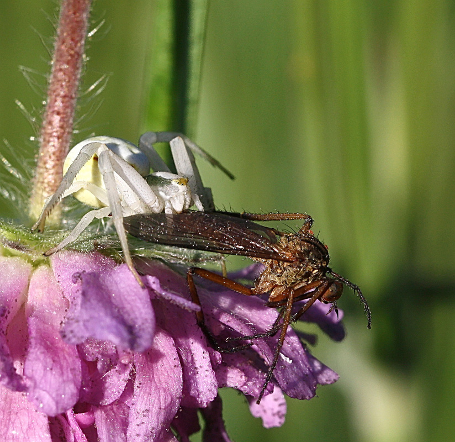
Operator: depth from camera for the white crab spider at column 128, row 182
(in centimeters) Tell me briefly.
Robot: Roughly 5.9 centimeters from the viewpoint.
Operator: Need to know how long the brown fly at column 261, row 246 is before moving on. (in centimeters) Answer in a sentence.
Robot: It comes to about 1.5 centimeters.
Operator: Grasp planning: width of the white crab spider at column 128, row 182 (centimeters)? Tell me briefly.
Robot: Best guess: 1.1 centimeters.
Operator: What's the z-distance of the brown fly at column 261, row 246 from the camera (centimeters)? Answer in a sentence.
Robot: It's 5.6 centimeters away.
